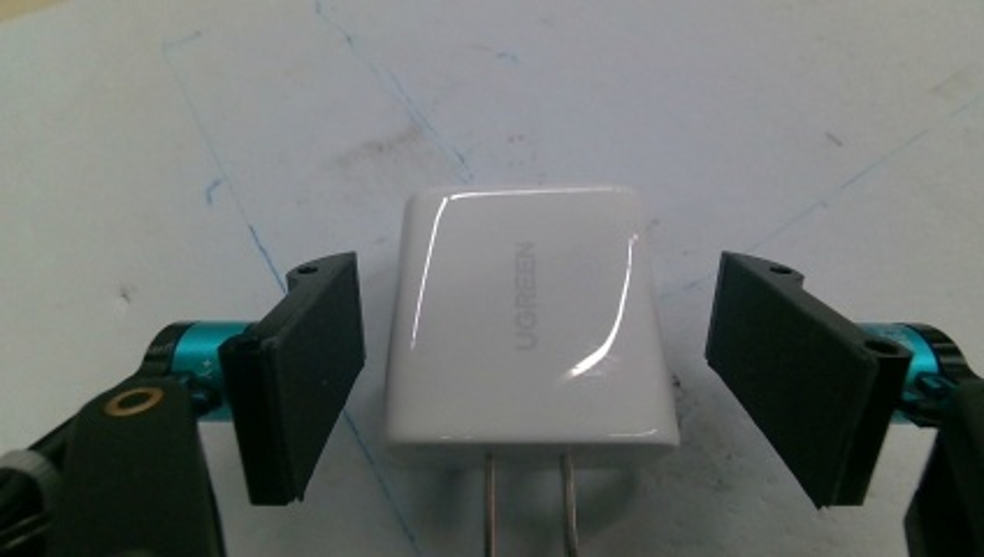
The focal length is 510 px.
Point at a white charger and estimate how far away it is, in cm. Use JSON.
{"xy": [527, 377], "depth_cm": 8.4}
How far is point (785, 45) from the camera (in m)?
0.156
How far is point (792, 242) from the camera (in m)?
0.122
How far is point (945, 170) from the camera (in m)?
0.131
